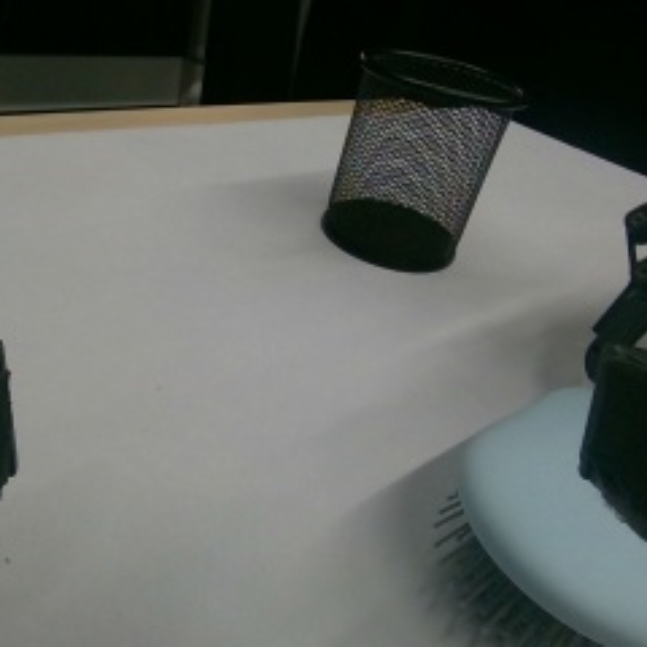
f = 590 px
**Question:** Identify the one closer to the camera: the cup or the brush at (556, 580).
**Answer:** brush

**Question:** Report the point-to-point distance between the cup at (432, 109) and the brush at (556, 580). I need it in mm. Leave out the unit.
**Answer:** 217

**Question:** I'm wondering whether the cup is less wide than 100 millimeters.
**Answer:** Yes.

**Question:** What's the overall length of the cup? I need it in mm. Leave out the unit.
**Answer:** 121

